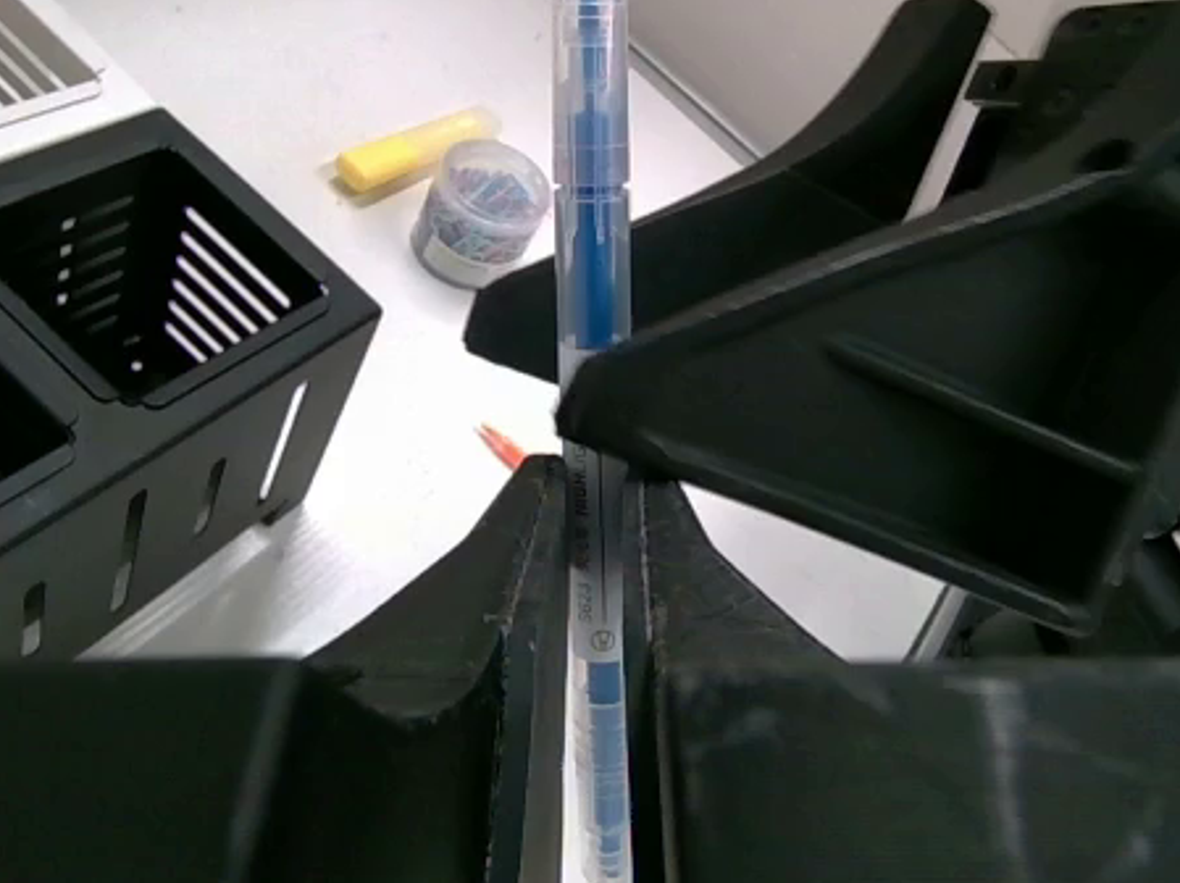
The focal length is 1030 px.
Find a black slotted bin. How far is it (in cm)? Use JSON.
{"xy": [45, 411], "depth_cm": 26.7}
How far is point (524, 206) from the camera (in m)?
0.520
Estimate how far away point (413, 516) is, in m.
0.448
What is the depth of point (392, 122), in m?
0.592
